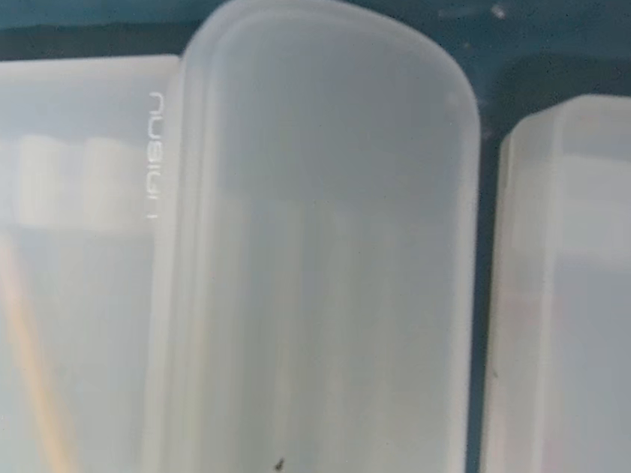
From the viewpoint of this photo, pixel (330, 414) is 11.1 cm away.
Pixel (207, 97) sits 10.8 cm from the camera.
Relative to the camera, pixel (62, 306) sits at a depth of 11.4 cm.
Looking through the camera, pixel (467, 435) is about 11.9 cm away.
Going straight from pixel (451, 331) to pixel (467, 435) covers 2.2 cm.
